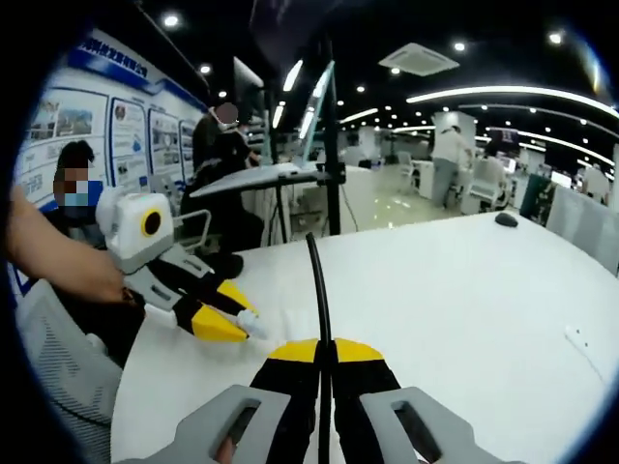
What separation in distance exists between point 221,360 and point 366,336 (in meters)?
0.157

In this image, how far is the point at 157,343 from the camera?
17.4 centimetres

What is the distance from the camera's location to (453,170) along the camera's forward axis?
2.628 m

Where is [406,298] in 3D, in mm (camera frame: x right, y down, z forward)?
(122, 79, 251)

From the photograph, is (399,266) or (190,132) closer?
(399,266)

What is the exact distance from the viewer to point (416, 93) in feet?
11.612

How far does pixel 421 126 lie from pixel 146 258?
6.442 m

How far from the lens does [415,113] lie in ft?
14.874

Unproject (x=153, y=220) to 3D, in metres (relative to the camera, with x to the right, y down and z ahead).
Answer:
(-0.157, -0.018, 0.150)

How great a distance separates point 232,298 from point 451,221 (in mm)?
597

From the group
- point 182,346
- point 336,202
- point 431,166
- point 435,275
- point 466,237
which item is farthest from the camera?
point 431,166

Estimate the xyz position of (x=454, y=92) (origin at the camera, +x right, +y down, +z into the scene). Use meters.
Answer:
(2.939, -3.153, 2.758)

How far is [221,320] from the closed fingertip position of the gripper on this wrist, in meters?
0.087

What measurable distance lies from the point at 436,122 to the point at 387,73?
2.531 m

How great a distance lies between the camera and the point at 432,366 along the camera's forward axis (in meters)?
0.148

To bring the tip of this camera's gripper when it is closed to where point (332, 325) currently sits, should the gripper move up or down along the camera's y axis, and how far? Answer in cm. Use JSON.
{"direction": "down", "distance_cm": 3.7}

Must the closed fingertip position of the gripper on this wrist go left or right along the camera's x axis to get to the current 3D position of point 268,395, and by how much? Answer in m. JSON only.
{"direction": "left", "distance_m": 0.019}

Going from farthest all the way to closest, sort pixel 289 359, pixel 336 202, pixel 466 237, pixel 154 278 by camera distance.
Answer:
pixel 336 202
pixel 466 237
pixel 154 278
pixel 289 359

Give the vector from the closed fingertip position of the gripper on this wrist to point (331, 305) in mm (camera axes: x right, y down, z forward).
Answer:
(15, 23, 126)

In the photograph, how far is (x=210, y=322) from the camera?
0.142m

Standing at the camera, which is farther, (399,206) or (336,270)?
(399,206)

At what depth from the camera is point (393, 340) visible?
0.190 meters

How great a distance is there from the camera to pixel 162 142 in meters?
1.898

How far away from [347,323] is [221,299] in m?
0.142

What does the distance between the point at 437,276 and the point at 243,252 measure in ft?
1.204

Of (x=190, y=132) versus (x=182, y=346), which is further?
(x=190, y=132)

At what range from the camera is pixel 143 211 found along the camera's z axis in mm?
135
